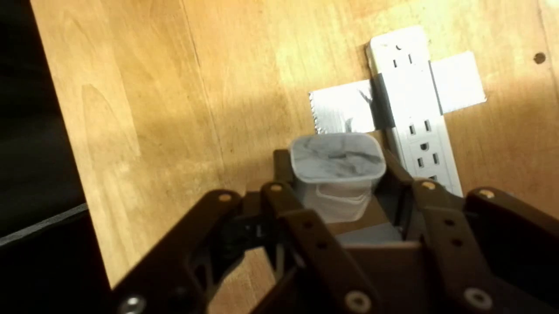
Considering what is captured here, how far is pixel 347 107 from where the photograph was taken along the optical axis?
308 mm

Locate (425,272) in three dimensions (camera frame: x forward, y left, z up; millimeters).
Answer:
(84, -38, -30)

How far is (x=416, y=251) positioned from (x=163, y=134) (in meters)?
0.29

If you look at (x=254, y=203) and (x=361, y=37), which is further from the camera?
(x=361, y=37)

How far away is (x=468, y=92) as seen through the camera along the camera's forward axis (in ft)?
0.98

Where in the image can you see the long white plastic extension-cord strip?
[421, 136]

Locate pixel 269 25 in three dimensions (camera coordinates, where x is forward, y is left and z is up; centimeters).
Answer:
(31.6, 1.1, 13.1)

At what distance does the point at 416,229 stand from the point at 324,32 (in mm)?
252

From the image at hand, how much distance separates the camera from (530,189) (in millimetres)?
296

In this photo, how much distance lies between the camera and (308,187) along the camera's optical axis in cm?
14.5

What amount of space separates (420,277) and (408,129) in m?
0.21

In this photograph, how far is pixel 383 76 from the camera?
0.28 metres

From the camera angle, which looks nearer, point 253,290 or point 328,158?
point 328,158

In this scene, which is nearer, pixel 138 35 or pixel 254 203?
pixel 254 203

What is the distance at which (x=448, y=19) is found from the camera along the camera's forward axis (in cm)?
30.1

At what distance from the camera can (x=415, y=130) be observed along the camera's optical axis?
274 mm

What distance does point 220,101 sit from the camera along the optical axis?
1.053ft

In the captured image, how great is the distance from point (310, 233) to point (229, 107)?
250 millimetres
